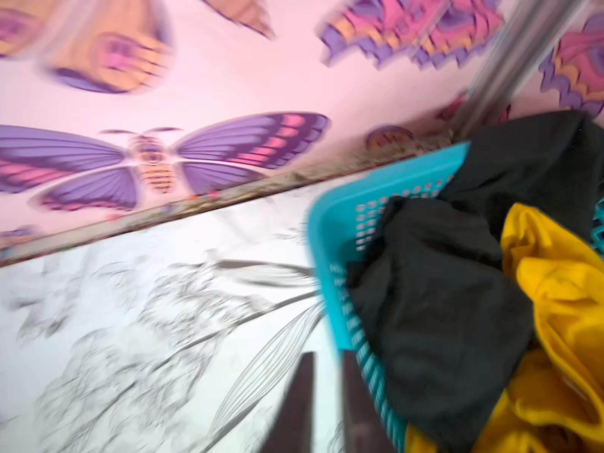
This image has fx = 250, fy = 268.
How far should you strafe to line up with the teal basket at (335, 220)? Roughly is fine.
Answer: 5 millimetres right
Quick one: fingertip distance to the black t-shirt at (442, 293)?
A: 125 millimetres
B: 70 millimetres
Answer: A
How far is it, along the gripper's heading, from the fingertips to the mustard-yellow t-shirt at (578, 314)?
A: 131 millimetres
B: 79 millimetres
C: 353 millimetres
D: 215 millimetres
Answer: B
Which way must you shift to be aligned with the mustard-yellow t-shirt at (578, 314): left or right?
A: left
B: right
Answer: B
would 90 millimetres of forward travel leave the gripper short of the teal basket at (335, 220)
A: Yes
B: No
Answer: A
